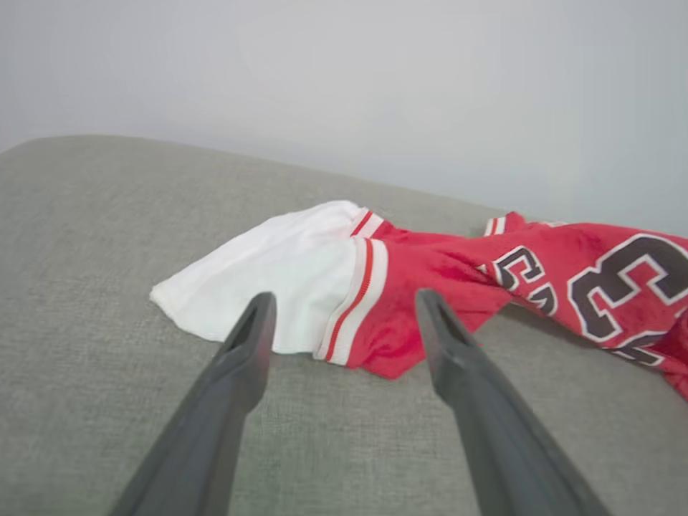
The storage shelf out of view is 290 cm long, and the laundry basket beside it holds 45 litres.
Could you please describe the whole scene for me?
A red and white piece of clothing with striped trim and black, white-edged numbers lies spread out on a grey surface. A plain pale background is behind it, and two blurry dark gripper fingers reach in from the bottom of the photo.
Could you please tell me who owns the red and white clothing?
I'm sorry, but the photo can't show who owns it.
Please tell me the depth of the point at x=69, y=463 as seen from the camera. Give it in inches. Format: JSON
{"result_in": 6.1}
Please tell me the depth of the point at x=102, y=314 as seen from the camera. Give it in inches. Format: JSON
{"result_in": 8.2}
Find the distance between the point at x=40, y=377 and the camera. Give it in inches. Format: JSON
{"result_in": 7.0}
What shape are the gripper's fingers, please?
They are long and narrow with rounded tips.
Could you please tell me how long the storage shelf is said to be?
290 cm
If you measured from the camera, would the plain pale wall near x=350, y=86 or the point at x=22, y=478 be closer? Format: JSON
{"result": "point at x=22, y=478"}
